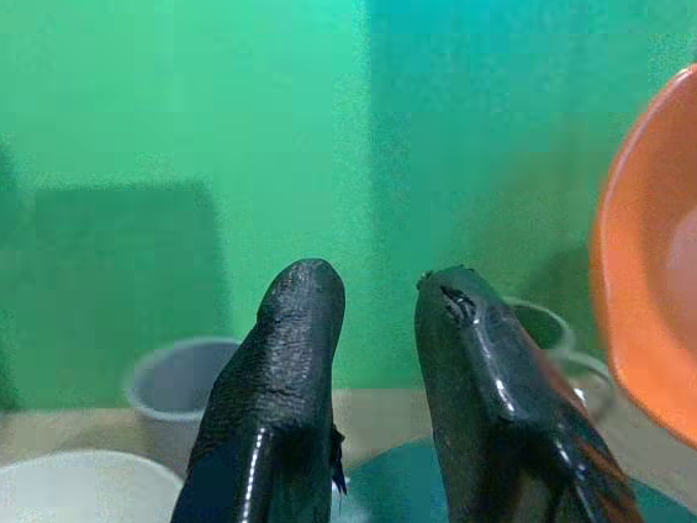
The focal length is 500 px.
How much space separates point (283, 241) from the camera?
1.245 ft

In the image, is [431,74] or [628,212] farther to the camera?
[431,74]

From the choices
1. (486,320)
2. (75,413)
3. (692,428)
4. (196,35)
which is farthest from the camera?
(75,413)

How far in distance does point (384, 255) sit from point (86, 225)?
0.728 feet

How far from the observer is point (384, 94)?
34.9 centimetres

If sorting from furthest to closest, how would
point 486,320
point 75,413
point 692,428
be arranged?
point 75,413 → point 692,428 → point 486,320

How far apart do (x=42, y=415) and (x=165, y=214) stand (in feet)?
0.664

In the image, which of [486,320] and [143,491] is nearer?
[486,320]

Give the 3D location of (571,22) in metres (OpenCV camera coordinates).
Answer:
(0.152, -0.162, 0.340)

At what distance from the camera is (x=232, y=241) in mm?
376

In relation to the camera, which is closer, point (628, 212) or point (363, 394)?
point (628, 212)

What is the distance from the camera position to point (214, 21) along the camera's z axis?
0.322m

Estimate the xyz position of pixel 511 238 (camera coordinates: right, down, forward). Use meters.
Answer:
(0.126, -0.018, 0.391)

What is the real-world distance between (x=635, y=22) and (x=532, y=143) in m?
0.103

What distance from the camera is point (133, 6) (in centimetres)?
31.4

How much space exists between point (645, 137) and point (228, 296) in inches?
11.53

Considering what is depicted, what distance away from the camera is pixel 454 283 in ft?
0.264

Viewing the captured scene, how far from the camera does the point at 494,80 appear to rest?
350 mm

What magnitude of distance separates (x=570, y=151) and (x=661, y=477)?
9.12 inches

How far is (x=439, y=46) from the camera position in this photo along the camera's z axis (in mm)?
340

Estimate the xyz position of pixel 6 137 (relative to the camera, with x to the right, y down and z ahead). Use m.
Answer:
(-0.234, -0.085, 0.334)

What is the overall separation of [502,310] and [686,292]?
23.9cm

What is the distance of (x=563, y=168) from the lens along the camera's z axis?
37.3 centimetres
